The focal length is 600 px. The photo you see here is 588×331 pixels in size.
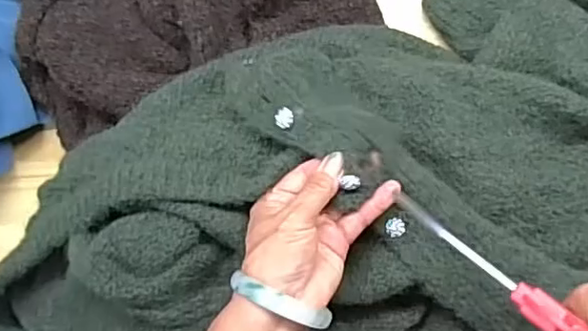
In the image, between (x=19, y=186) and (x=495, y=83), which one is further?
(x=19, y=186)

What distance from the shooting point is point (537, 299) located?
0.326 meters

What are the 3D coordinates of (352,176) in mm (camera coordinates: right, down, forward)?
(42, 7, 422)

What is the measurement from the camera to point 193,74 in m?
0.477

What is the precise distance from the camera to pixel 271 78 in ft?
1.472

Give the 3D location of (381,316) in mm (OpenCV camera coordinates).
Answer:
(72, 121, 493)

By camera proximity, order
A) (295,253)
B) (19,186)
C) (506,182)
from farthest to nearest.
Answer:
(19,186)
(506,182)
(295,253)

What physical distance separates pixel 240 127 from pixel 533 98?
0.726 feet

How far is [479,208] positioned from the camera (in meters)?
0.448

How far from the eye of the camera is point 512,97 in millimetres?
442

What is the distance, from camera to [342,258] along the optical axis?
0.436 m

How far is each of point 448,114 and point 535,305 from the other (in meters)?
0.169

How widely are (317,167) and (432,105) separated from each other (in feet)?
0.334

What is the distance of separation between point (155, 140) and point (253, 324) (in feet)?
0.531

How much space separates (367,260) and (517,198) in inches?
4.84

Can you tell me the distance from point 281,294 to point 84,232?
18.7 centimetres

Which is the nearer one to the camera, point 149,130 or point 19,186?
point 149,130

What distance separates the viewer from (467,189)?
448mm

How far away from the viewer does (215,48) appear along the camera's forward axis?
19.17 inches

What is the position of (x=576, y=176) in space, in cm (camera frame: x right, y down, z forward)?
(21.4, 0.9, 44.4)

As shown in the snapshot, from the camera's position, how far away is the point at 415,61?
48.1cm

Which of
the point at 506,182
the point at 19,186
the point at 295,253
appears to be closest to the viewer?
the point at 295,253

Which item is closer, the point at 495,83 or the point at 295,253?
the point at 295,253
